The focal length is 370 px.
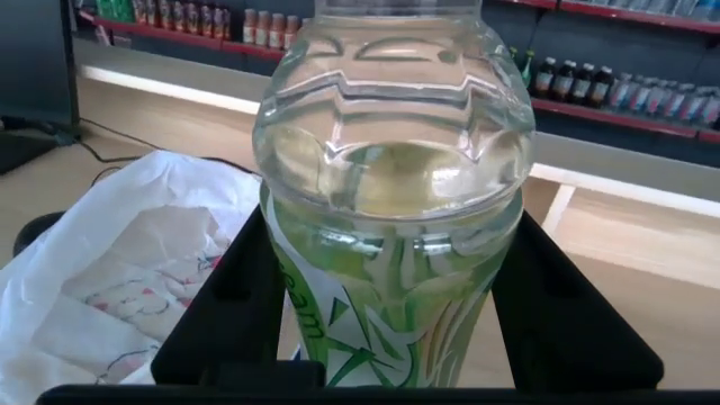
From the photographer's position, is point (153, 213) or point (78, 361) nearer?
point (78, 361)

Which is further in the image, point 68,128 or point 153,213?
point 68,128

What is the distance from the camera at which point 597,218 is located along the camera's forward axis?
560 millimetres

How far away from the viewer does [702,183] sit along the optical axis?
47.6cm

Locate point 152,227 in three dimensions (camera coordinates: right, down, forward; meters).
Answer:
(-0.283, 0.034, 0.505)

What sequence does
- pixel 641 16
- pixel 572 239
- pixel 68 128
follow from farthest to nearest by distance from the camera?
pixel 641 16 → pixel 68 128 → pixel 572 239

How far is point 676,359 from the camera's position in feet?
1.469

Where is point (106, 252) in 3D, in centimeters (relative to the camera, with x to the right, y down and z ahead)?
(-31.1, 6.1, 45.2)

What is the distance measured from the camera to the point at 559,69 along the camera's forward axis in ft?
5.761

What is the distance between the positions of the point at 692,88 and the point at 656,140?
0.804ft

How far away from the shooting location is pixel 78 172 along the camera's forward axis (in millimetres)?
618

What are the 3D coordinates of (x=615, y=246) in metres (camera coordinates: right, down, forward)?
(0.405, 0.069, 0.576)

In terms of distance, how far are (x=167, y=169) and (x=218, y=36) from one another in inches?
61.36

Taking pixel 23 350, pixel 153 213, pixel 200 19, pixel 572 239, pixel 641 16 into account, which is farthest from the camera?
pixel 200 19

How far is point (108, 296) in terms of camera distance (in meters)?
0.413

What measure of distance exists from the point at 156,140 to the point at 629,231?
82.4cm

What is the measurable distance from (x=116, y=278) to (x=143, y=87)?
0.277m

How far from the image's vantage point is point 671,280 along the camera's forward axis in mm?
575

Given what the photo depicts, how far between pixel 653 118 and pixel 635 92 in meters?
0.138

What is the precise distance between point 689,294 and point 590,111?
129.9 cm

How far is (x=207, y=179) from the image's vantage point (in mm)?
503

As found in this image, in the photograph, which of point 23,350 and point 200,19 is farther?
point 200,19

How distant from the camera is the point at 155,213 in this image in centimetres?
51.3
